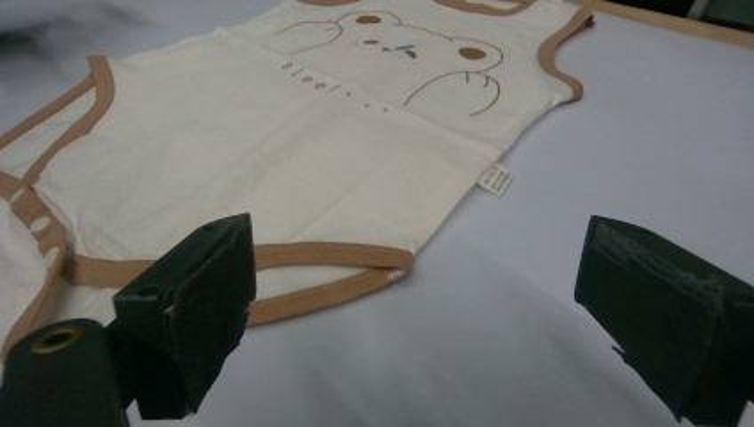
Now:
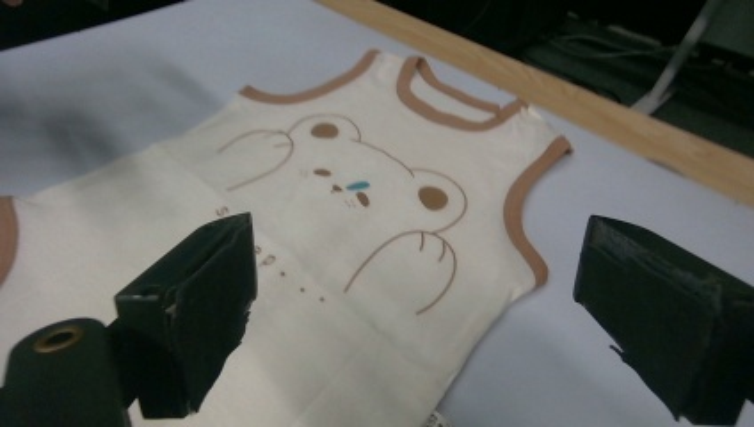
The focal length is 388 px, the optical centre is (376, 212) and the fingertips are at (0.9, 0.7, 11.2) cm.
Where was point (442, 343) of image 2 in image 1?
[496, 129]
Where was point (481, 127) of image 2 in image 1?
[508, 12]
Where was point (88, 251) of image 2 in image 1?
[176, 90]
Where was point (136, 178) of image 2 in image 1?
[208, 48]
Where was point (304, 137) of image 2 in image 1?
[351, 23]
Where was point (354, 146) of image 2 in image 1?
[397, 27]
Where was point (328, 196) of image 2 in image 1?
[379, 54]
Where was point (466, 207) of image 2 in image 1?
[503, 57]
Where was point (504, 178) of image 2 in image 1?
[534, 41]
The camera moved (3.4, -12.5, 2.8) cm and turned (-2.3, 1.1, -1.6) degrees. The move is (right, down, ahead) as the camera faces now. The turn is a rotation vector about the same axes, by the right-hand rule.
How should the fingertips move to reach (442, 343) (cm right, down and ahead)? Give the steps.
Match in image 1: (496, 129)
Lens distortion: small
Without the rotation = (496, 129) rotated by (2.3, -1.1, 1.6) degrees = (491, 116)
Parallax in y = 116 − 343 = -227 px
Pixels from centre = 116 − 212 = -96 px
Depth = (focal length × move down − pixels from centre × move ahead) ÷ parallax = (388 × (-12.5) − (-96) × 2.8) ÷ (-227) = (-4850 − (-268.8)) ÷ (-227) = -4581.2 ÷ (-227) = 20.2 cm
Right of the camera = (x − centre x) × depth ÷ focal length = (442 − 376) × 20.2 ÷ 388 = 3.4 cm
Down from the camera = (y − centre y) × depth ÷ focal length = (343 − 212) × 20.2 ÷ 388 = 6.8 cm
From the fingertips = (right, down, depth) − fingertips = (3.4, 6.8, 20.2) − (0.9, 0.7, 11.2) = (2.5, 6.1, 9.0) cm
Would the fingertips close on that exact spot? no
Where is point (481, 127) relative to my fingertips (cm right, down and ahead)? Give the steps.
Match in image 1: (508, 12)
Lens distortion: small
Without the rotation = (508, 12) rotated by (2.3, -1.1, 1.6) degrees = (508, -3)
Parallax in y = -3 − 127 = -130 px
Pixels from centre = -3 − 212 = -215 px
Depth = (focal length × move down − pixels from centre × move ahead) ÷ parallax = (388 × (-12.5) − (-215) × 2.8) ÷ (-130) = (-4850 − (-602)) ÷ (-130) = -4248 ÷ (-130) = 32.7 cm
Right of the camera = (x − centre x) × depth ÷ focal length = (481 − 376) × 32.7 ÷ 388 = 8.8 cm
Down from the camera = (y − centre y) × depth ÷ focal length = (127 − 212) × 32.7 ÷ 388 = -7.2 cm
From the fingertips = (right, down, depth) − fingertips = (8.8, -7.2, 32.7) − (0.9, 0.7, 11.2) = (7.9, -7.9, 21.5) cm
Would the fingertips close on that exact spot? no
